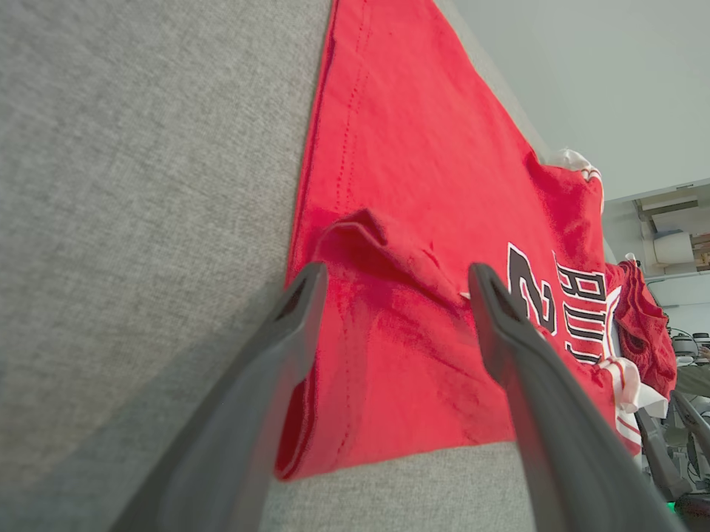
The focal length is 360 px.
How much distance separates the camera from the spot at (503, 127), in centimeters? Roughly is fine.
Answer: 23
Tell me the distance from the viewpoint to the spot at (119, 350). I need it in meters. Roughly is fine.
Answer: 0.08
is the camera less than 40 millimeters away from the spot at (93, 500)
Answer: no
